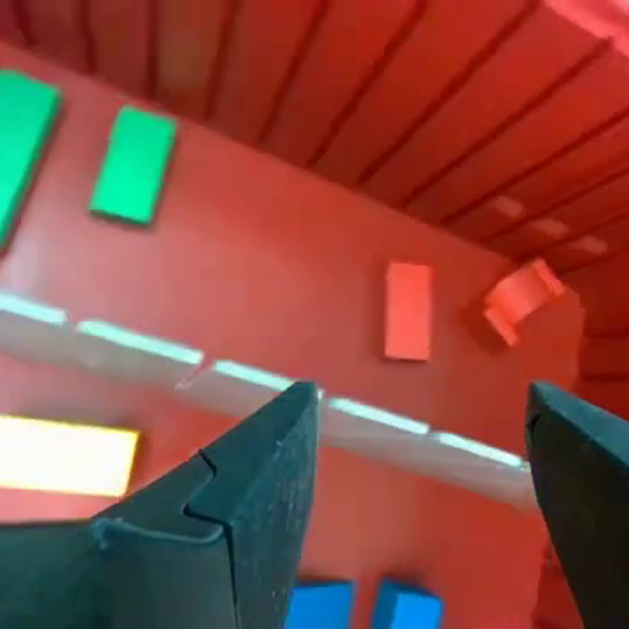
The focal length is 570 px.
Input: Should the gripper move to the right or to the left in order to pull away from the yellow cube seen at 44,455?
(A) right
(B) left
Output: A
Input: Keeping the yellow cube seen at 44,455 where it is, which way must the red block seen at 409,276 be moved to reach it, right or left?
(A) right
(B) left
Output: B
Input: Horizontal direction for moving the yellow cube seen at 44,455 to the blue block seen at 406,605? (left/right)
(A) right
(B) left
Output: A
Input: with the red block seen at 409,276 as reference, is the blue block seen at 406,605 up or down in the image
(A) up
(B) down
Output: B
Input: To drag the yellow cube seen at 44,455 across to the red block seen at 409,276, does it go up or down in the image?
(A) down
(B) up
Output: B
